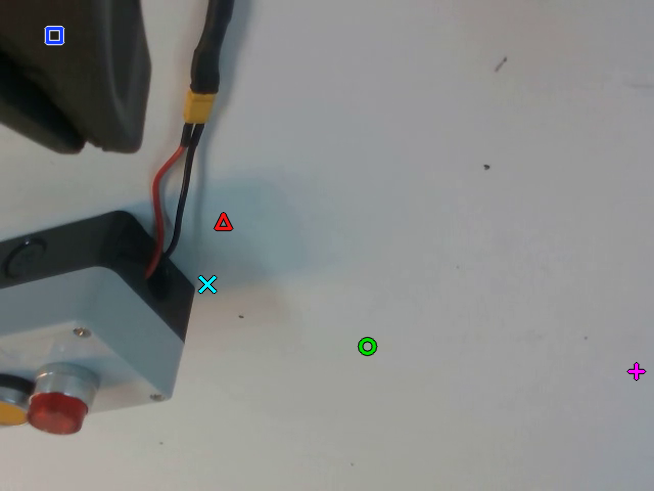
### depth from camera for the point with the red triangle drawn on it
31.0 cm

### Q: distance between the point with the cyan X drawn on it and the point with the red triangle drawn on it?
5.2 cm

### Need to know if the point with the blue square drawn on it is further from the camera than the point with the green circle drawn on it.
nope

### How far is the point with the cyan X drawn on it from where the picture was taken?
34.6 cm

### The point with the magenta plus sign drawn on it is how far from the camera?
42.4 cm

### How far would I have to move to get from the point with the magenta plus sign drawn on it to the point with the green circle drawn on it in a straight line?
18.7 cm

